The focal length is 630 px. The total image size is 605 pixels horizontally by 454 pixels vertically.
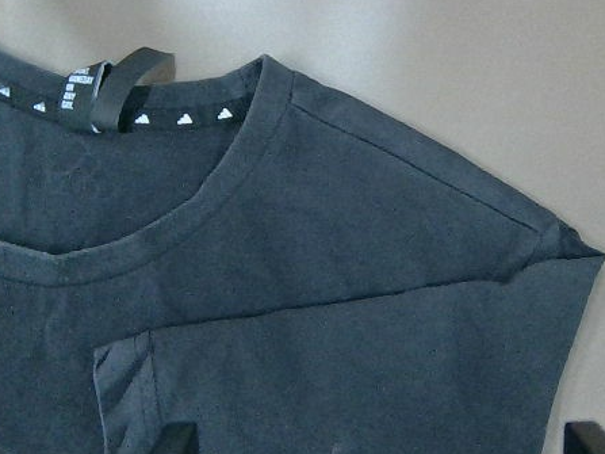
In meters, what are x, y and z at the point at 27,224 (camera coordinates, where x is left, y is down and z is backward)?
(0.133, -0.001, -0.310)

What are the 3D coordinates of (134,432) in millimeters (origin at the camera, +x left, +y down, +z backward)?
(71, 87, -271)

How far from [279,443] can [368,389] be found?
0.04 meters

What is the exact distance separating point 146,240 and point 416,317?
127 mm

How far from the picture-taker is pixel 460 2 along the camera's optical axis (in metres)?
0.30

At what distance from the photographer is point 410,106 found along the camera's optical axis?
29.3 cm

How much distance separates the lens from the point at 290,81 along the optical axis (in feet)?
0.96

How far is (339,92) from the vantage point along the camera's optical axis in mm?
294

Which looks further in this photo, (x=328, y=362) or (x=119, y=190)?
(x=119, y=190)

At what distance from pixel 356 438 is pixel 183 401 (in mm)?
75

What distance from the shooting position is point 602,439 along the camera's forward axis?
0.13m

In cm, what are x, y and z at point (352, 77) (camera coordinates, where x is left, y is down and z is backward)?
(-2.4, -7.3, -30.3)

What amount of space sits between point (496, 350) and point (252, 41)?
0.19 m

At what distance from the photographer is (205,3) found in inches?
13.01

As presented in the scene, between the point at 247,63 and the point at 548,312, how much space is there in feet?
0.61

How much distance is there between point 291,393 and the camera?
26.4 centimetres

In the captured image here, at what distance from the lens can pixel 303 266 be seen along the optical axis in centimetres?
27.9

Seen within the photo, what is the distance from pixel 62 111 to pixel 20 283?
8.5 centimetres

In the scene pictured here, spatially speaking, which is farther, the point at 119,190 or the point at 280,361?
the point at 119,190

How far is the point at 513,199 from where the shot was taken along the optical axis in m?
0.27

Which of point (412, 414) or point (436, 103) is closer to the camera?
point (412, 414)
